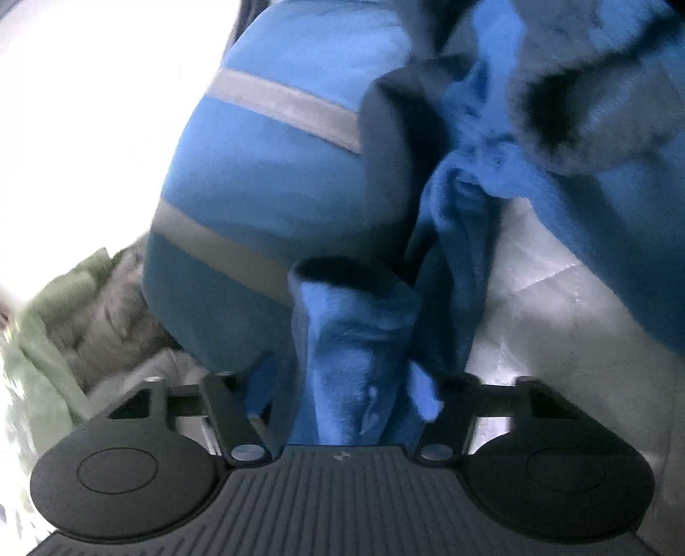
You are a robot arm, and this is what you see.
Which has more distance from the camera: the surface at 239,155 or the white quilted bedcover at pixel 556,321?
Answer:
the surface at 239,155
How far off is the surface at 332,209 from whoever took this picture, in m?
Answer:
about 0.373 m
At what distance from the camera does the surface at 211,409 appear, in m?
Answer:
about 0.077 m
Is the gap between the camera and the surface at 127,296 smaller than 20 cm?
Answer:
no
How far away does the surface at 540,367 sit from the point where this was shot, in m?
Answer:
about 0.101 m
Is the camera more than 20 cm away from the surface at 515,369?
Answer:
no
